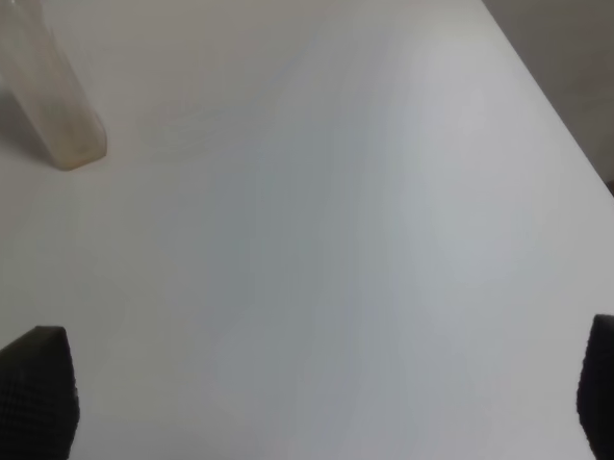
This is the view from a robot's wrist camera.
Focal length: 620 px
Wrist-cam up/down from the gripper's centerline toward the bottle at pixel (18, 41) = up
the bottle at pixel (18, 41) left/right of gripper = left
gripper advance to level with the bottle at pixel (18, 41) (centimeters) = 32.0
